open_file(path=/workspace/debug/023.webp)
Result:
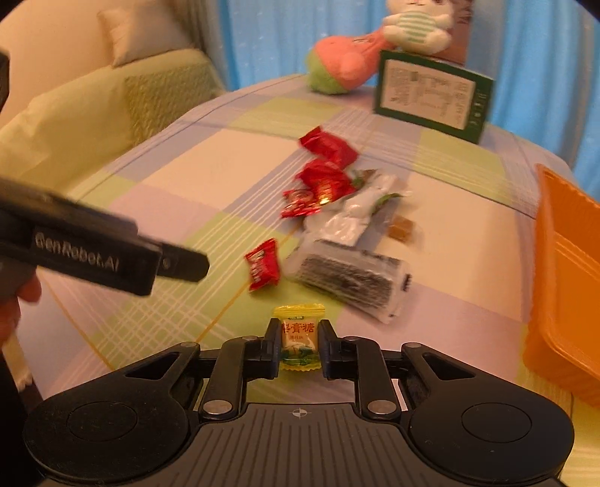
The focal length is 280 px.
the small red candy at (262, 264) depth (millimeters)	194
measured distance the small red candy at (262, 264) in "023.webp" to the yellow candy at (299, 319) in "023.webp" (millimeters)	66
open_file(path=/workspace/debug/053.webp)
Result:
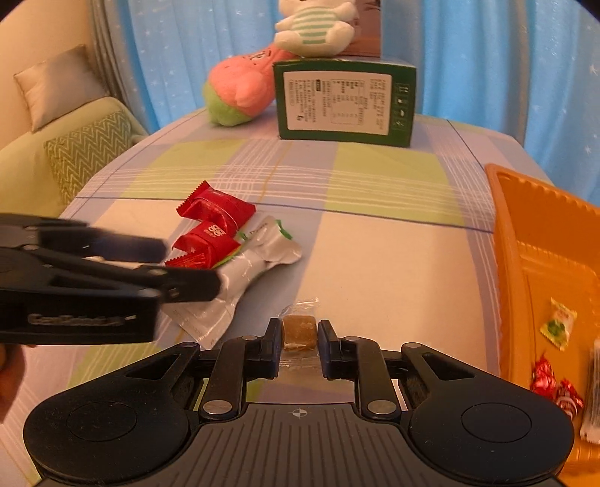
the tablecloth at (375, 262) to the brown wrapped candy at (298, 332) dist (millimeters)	114
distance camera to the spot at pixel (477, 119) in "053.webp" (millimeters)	538
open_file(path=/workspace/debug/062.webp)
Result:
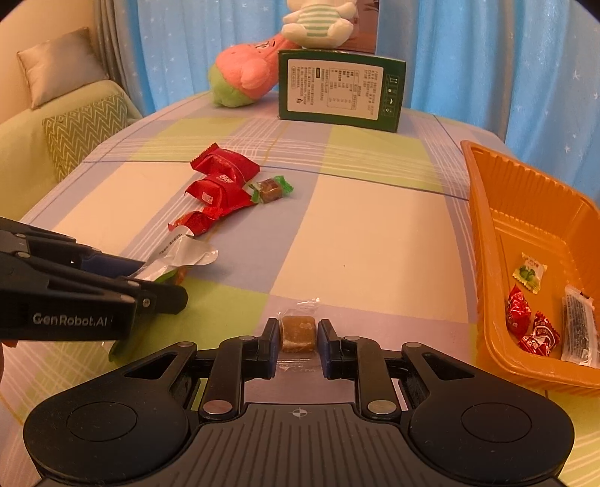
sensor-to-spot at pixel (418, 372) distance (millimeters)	69
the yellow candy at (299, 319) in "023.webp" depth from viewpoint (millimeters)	139
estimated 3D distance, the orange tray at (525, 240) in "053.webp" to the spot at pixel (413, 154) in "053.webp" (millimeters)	204
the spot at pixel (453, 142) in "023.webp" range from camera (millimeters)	382
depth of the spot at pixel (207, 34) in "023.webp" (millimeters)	1042
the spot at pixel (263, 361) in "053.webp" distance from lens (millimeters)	88
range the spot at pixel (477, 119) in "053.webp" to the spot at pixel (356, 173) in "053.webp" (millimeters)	503
